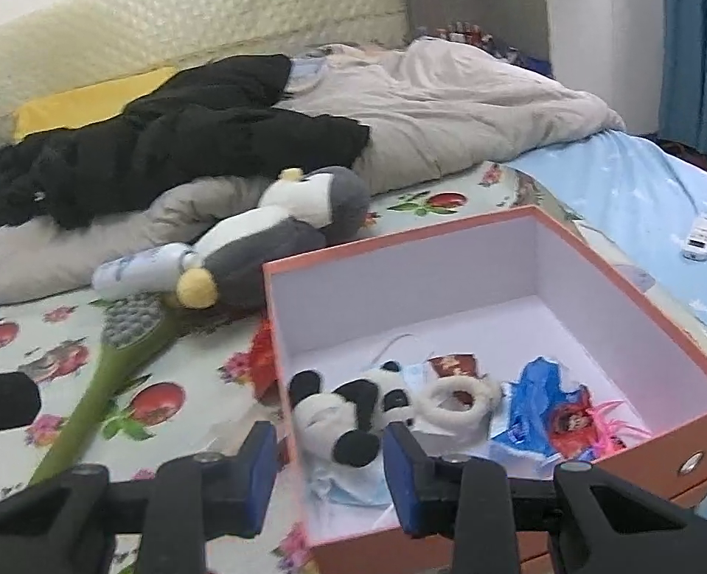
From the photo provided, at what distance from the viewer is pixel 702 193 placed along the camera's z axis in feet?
2.674

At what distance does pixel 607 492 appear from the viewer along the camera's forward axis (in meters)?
0.079

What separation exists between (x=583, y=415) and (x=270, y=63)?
1006 mm

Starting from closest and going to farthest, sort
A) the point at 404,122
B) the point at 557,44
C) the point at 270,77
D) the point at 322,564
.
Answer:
the point at 322,564 → the point at 404,122 → the point at 270,77 → the point at 557,44

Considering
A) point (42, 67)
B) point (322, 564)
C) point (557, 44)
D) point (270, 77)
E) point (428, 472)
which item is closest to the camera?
point (428, 472)

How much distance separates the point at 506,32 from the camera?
2.145m

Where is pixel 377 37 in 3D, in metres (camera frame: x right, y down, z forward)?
(0.108, -1.034, 2.101)

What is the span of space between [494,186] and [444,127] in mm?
167

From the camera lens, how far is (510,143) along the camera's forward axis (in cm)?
100.3

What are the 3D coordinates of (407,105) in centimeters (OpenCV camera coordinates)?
(11.6, -38.6, 111.5)

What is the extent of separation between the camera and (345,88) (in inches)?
49.20

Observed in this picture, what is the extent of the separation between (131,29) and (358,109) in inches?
49.22

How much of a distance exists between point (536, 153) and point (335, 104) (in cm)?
44.0

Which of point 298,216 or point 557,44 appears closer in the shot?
point 298,216

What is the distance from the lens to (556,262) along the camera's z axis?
568 mm

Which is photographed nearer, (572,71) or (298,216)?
(298,216)

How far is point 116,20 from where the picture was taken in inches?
68.92

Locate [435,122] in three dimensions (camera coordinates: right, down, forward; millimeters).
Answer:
(158, -314, 1008)

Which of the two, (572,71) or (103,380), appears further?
(572,71)

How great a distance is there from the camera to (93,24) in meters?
1.724

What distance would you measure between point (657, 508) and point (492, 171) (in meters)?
0.923

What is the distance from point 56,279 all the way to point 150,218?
0.629ft

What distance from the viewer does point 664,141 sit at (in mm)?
2378
